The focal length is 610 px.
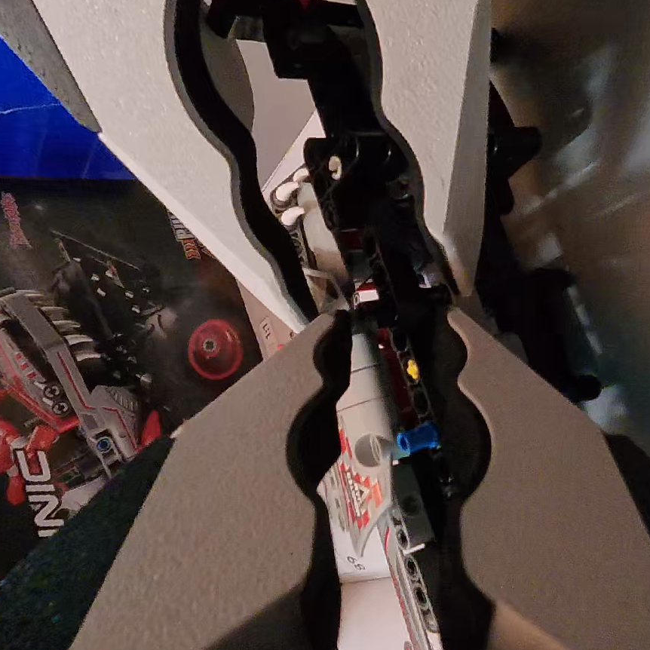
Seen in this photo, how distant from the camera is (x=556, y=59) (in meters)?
0.171

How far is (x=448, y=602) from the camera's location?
2.89 inches

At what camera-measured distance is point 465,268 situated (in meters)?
0.137

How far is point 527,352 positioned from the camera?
156mm

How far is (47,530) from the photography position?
0.817 ft

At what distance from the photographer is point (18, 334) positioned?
278mm

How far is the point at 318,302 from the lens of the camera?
0.547 feet
